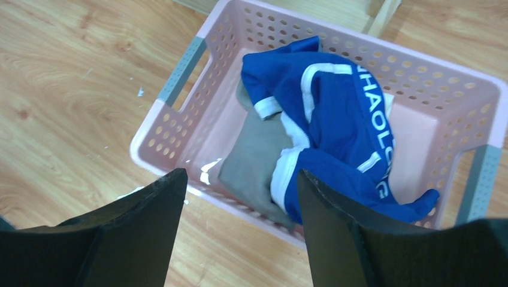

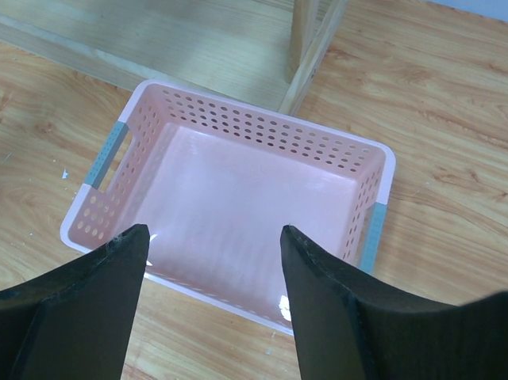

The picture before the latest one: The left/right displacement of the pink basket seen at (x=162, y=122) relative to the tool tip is 8.5 centimetres to the left.
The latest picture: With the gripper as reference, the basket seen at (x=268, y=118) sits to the right.
